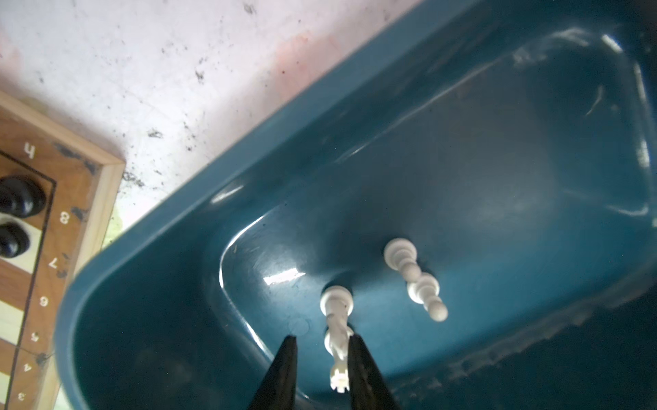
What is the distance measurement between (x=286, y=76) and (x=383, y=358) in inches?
6.01

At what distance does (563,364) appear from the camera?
12.0 cm

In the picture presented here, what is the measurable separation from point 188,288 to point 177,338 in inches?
0.79

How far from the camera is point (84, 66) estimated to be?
105 millimetres

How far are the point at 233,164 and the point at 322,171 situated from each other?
0.063 meters

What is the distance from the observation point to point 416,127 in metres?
0.102

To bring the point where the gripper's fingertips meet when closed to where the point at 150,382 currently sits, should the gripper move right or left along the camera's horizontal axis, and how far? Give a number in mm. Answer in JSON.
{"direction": "left", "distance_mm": 65}

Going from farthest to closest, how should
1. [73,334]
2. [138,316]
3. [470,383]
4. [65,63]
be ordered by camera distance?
[470,383] → [65,63] → [138,316] → [73,334]

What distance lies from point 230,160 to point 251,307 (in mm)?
104

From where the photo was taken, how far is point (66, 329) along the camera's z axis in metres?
0.063

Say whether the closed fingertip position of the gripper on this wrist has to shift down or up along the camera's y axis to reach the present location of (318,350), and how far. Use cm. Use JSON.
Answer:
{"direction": "down", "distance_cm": 2.5}

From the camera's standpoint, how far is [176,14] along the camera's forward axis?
99 millimetres

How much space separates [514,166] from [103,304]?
163mm

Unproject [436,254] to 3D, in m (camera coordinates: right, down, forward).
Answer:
(0.059, 0.018, 0.119)

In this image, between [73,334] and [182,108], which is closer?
[73,334]

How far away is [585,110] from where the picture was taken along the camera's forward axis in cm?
9.9

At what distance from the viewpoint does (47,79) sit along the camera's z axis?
0.352 ft

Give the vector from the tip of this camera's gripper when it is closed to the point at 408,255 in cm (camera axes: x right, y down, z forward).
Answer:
(4.2, -3.3, 1.5)

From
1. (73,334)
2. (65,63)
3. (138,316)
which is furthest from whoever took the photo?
(65,63)

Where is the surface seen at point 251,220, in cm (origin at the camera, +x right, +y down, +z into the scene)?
(-3.6, 0.2, 11.7)

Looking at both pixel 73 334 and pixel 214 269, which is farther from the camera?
pixel 214 269

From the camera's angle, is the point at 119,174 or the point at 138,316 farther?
the point at 119,174

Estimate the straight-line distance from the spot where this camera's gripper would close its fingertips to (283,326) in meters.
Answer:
0.047

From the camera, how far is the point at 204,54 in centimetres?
10.2

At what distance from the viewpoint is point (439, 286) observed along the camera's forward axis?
0.124 metres

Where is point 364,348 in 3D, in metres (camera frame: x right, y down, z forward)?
(0.016, 0.045, 0.085)

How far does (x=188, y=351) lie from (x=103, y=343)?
0.126ft
